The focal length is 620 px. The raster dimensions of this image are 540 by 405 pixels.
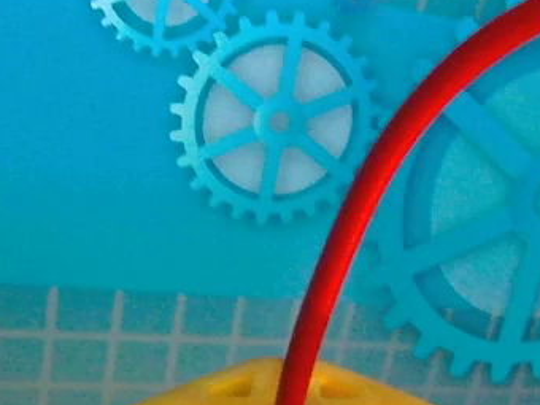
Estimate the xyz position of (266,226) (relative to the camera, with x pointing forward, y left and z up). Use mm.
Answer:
(380, 2, -14)

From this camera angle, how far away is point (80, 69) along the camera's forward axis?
32.4 centimetres

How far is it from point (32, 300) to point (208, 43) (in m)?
0.179

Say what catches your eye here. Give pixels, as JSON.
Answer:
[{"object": "red cable", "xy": [404, 153]}]

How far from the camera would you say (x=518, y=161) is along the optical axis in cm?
40.6

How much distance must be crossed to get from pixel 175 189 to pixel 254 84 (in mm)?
76

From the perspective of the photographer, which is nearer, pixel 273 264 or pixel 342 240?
pixel 342 240

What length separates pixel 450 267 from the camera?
0.422 meters

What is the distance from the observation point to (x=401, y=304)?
1.385 feet

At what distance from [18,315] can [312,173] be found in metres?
0.190

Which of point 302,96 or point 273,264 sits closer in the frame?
point 302,96

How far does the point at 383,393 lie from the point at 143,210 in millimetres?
293

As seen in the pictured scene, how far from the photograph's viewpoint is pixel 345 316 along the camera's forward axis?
414 millimetres

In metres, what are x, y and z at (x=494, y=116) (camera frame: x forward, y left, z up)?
(0.391, -0.144, 0.055)

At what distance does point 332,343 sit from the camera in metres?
0.420

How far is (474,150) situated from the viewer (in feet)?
1.298

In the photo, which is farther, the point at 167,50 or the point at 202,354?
the point at 202,354

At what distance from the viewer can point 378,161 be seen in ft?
0.227
